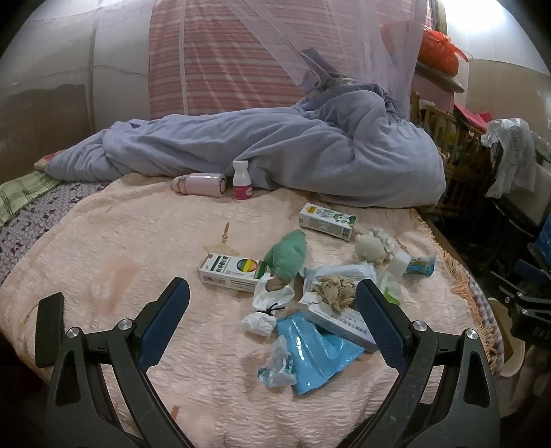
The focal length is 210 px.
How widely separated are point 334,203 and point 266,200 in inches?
6.82

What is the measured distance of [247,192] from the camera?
544mm

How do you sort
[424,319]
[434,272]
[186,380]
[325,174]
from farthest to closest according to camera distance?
1. [325,174]
2. [434,272]
3. [424,319]
4. [186,380]

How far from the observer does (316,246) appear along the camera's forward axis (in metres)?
0.423

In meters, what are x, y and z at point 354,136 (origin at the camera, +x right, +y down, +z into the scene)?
(0.196, -0.212, 0.454)

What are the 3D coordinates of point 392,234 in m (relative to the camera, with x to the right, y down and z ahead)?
(0.270, 0.024, 0.426)

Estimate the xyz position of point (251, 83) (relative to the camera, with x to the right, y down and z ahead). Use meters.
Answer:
(-0.154, -0.999, 1.268)

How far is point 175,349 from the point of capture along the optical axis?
0.721 feet

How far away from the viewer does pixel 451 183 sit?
3.107 ft

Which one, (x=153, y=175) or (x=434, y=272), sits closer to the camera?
(x=434, y=272)

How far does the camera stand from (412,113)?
78.3cm

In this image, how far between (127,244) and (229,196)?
295 millimetres

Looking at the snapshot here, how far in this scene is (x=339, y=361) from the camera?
19.1cm

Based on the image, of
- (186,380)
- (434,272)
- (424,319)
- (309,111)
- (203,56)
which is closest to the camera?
(186,380)

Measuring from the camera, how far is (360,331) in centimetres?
22.2

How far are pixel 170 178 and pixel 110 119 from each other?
149.9cm

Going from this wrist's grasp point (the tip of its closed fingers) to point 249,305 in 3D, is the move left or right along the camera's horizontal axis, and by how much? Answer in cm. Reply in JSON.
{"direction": "left", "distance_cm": 3.4}

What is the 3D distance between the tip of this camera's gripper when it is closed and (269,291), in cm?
16.9

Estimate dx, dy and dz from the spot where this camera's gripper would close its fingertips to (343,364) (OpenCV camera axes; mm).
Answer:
(77, 118, 55)

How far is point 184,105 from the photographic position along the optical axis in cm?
123.3

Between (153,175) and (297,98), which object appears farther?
(297,98)

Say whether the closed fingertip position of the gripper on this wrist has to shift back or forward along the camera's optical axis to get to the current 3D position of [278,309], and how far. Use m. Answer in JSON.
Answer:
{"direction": "forward", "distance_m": 0.135}

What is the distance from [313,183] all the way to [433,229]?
36.6 cm

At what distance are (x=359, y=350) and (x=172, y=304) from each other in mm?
211

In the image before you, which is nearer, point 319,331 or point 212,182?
point 319,331

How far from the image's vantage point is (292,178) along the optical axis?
1.700 feet

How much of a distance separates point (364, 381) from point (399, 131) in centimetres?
56.4
